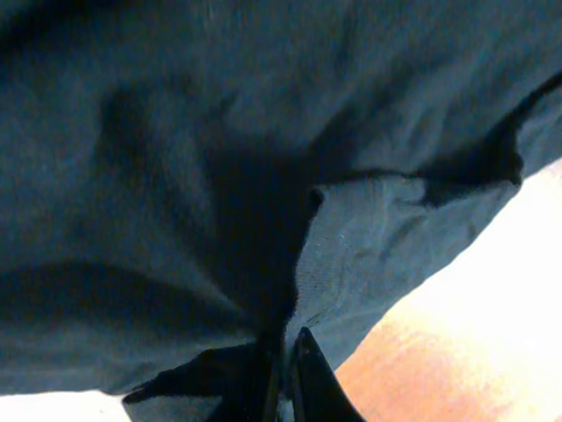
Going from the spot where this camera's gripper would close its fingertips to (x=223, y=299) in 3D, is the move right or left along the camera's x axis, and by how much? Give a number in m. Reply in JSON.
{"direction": "left", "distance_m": 0.020}

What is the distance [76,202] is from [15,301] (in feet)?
0.104

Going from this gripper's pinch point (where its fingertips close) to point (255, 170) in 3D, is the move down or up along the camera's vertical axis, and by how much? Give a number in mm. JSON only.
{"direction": "up", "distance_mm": 46}

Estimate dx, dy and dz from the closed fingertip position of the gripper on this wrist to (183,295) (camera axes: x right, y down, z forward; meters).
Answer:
(-0.032, -0.007, 0.027)

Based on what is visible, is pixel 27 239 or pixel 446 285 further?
pixel 446 285

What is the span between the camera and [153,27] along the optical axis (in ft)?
0.294

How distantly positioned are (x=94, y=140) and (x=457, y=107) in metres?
0.119

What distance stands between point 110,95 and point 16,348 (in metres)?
0.074

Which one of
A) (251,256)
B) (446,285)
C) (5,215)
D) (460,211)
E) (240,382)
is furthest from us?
(446,285)

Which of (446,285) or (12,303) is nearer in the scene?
(12,303)

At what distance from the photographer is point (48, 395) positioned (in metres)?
0.119

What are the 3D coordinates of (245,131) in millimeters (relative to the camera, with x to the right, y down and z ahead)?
(-10, -23, 112)

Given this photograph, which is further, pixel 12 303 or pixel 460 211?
pixel 460 211

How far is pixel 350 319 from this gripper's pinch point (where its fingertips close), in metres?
0.066

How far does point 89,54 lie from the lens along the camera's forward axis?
8.7cm

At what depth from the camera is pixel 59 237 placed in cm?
10.4

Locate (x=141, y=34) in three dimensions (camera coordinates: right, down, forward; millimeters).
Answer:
(-33, -41, 89)

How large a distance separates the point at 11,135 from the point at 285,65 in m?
0.070

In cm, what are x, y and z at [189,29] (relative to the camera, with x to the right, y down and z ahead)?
(-2.2, -4.4, 9.3)

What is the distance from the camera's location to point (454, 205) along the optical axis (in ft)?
0.475

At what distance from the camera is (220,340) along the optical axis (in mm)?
128

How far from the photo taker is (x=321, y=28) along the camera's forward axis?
107 millimetres

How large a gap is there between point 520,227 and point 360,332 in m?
0.093

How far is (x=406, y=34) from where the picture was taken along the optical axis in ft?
0.384

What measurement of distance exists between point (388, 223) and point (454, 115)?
1.82 inches

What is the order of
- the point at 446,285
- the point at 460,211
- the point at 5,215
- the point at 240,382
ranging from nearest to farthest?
1. the point at 240,382
2. the point at 5,215
3. the point at 460,211
4. the point at 446,285

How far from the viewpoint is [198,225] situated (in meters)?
0.116
